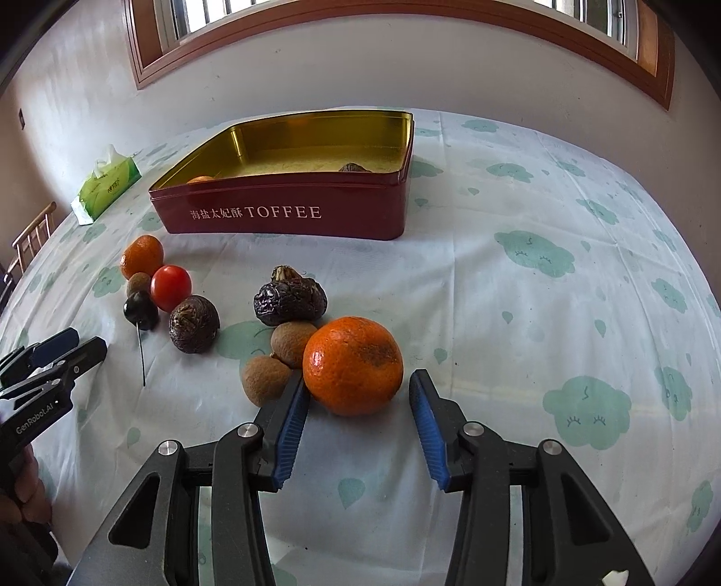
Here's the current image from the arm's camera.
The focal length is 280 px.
To drop the dark wrinkled fruit seen at 193,324 out of the shot soonest, which way should the camera pan, right or left?
=> Right.
Scanning the image from left to right, is the orange seen at 351,359 passed before the dark wrinkled fruit seen at 193,324?
=> No.
